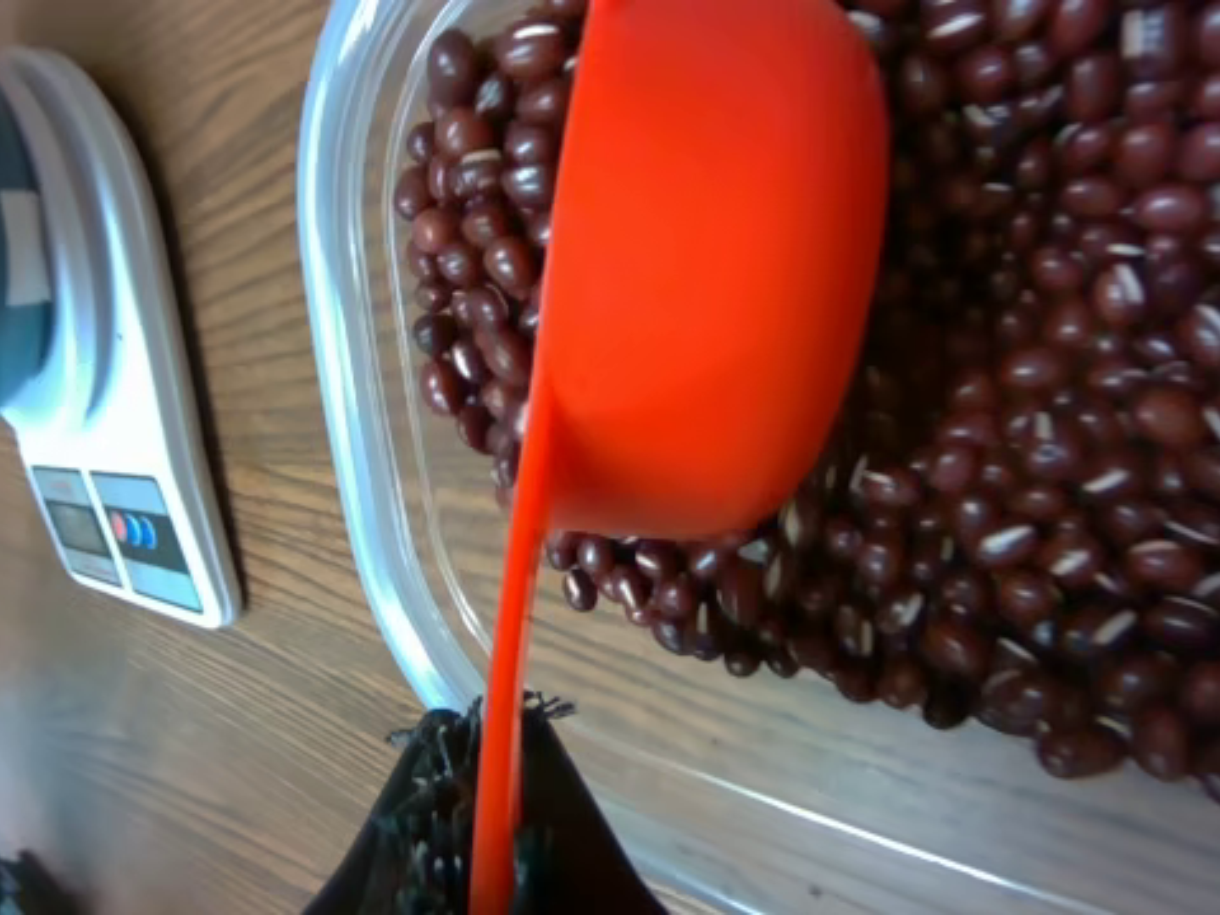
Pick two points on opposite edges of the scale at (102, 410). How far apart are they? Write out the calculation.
Physical size ~ 21.3 cm
Opposite edges: (21, 48), (144, 606)
Apparent size = sqrt((144 - 21)**2 + (606 - 48)**2) = 571 px
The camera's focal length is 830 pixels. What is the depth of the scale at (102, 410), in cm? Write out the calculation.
Distance = focal length * physical size / apparent size = 830 * 21.3 / 571 = 31.0 cm
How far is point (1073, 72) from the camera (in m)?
0.092
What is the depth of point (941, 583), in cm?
9.9
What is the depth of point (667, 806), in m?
0.191
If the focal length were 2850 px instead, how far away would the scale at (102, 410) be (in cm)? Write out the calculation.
Distance = focal length * physical size / apparent size = 2850 * 21.3 / 571 = 106.3 cm
